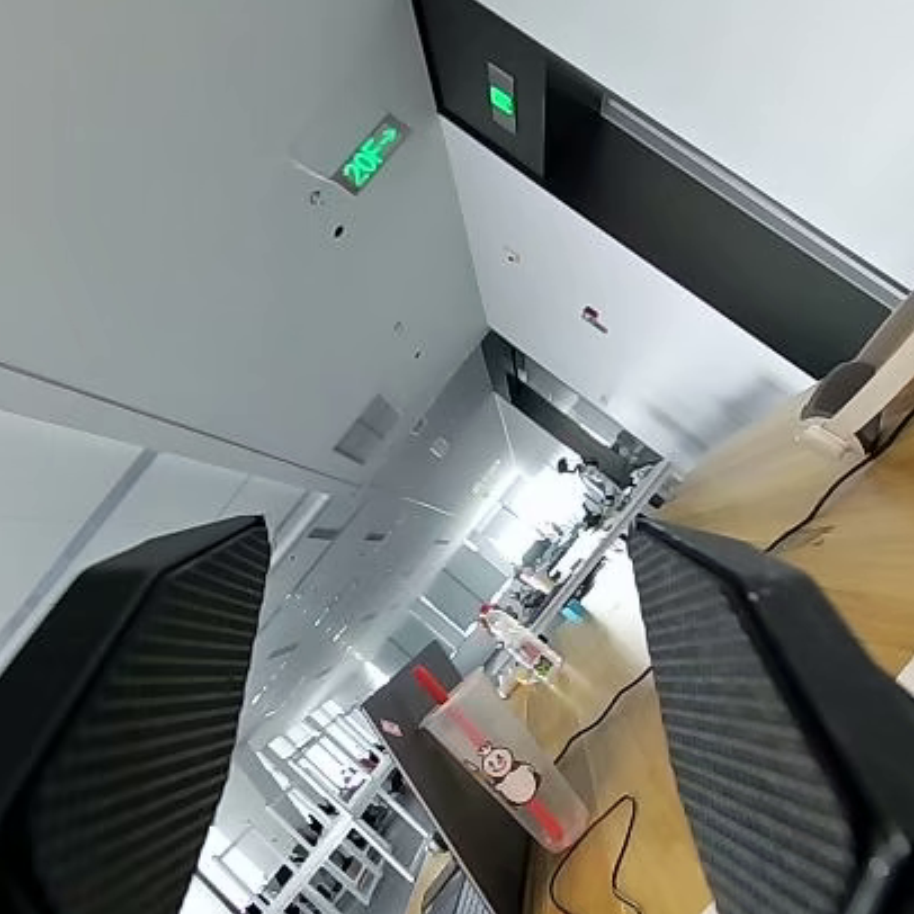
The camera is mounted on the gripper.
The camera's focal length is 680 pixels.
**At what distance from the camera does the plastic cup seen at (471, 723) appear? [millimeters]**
about 650 mm

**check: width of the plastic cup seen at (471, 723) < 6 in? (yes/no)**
yes

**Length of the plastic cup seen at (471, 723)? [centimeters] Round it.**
about 17 cm

